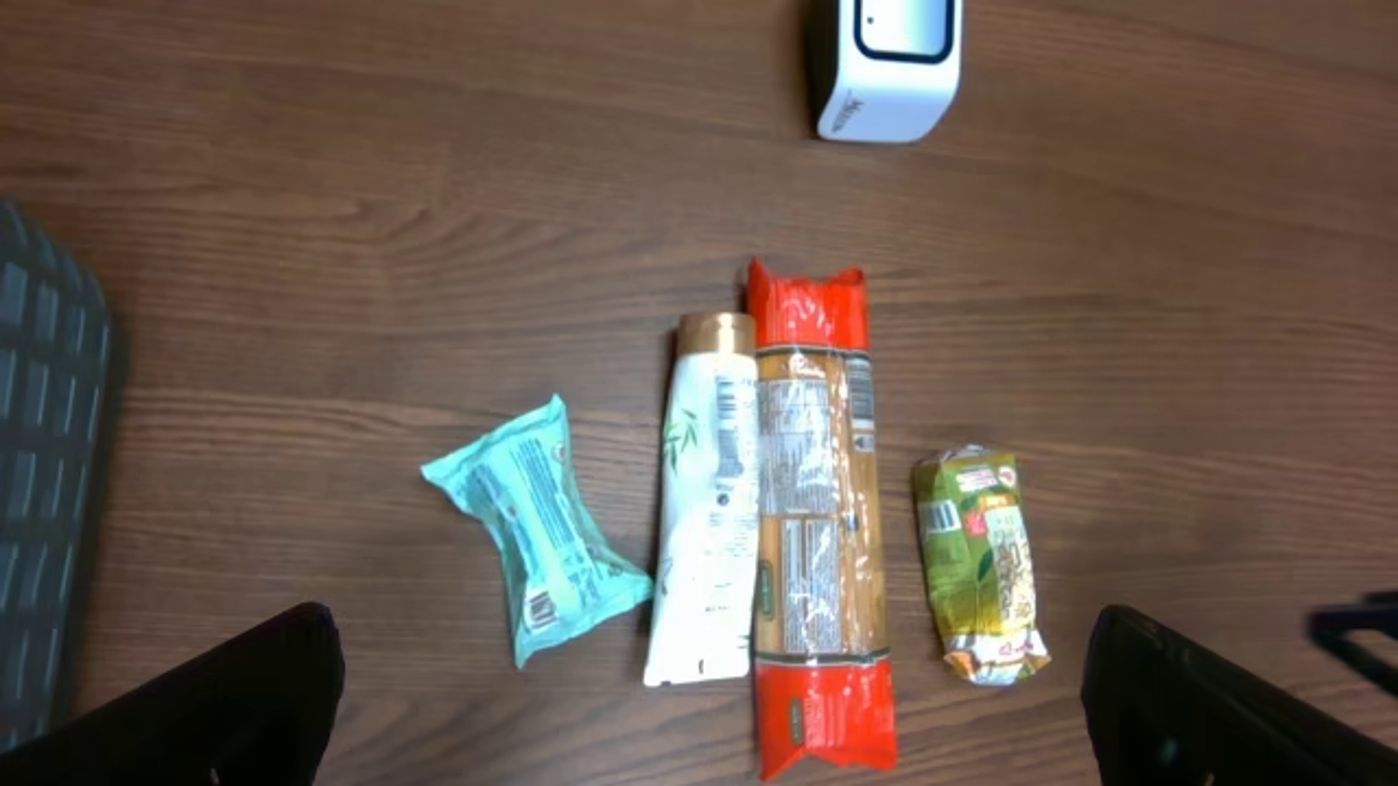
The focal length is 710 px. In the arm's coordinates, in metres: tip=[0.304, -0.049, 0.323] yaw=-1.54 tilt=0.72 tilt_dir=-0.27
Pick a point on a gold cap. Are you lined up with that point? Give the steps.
Gold cap: pixel (711, 330)
Where the gripper would land, going straight down: (557, 578)
Offset right in the picture ≈ 0.079 m
Offset up in the picture ≈ 0.142 m
Picture right, in the arm's axes = (cos(yaw), sin(yaw)) = (cos(-1.54), sin(-1.54)) = (0.031, -1.000)
Picture up, in the arm's axes = (-sin(yaw), cos(yaw)) = (1.000, 0.031)
Move = offset right × picture right + offset up × picture up = 0.079 × (0.031, -1.000) + 0.142 × (1.000, 0.031) = (0.144, -0.075) m
Goal = tip + move = (0.304, -0.049) + (0.144, -0.075) = (0.448, -0.124) m
Length of the move = √(0.144² + (-0.075)²) = 0.162 m
Lined up (within 0.02 m)? 0.162 ≥ 0.02, so no
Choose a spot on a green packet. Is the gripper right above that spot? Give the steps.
Green packet: pixel (507, 479)
Where the gripper would land, going straight down: (557, 578)
Offset right in the picture ≈ -0.029 m
Offset up in the picture ≈ 0.052 m
Picture right, in the arm's axes = (cos(yaw), sin(yaw)) = (cos(-1.54), sin(-1.54)) = (0.031, -1.000)
Picture up, in the arm's axes = (-sin(yaw), cos(yaw)) = (1.000, 0.031)
Move = offset right × picture right + offset up × picture up = -0.029 × (0.031, -1.000) + 0.052 × (1.000, 0.031) = (0.051, 0.031) m
Goal = tip + move = (0.304, -0.049) + (0.051, 0.031) = (0.355, -0.018) m
Length of the move = √(0.051² + 0.031²) = 0.060 m
Lined up (within 0.02 m)? 0.060 ≥ 0.02, so no
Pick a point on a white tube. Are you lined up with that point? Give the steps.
White tube: pixel (702, 629)
Where the gripper would land, going straight down: (557, 578)
Offset right in the picture ≈ 0.080 m
Offset up in the picture ≈ -0.027 m
Picture right, in the arm's axes = (cos(yaw), sin(yaw)) = (cos(-1.54), sin(-1.54)) = (0.031, -1.000)
Picture up, in the arm's axes = (-sin(yaw), cos(yaw)) = (1.000, 0.031)
Move = offset right × picture right + offset up × picture up = 0.080 × (0.031, -1.000) + (-0.027) × (1.000, 0.031) = (-0.025, -0.081) m
Goal = tip + move = (0.304, -0.049) + (-0.025, -0.081) = (0.279, -0.130) m
Length of the move = √((-0.025)² + (-0.081)²) = 0.085 m
Lined up (within 0.02 m)? 0.085 ≥ 0.02, so no
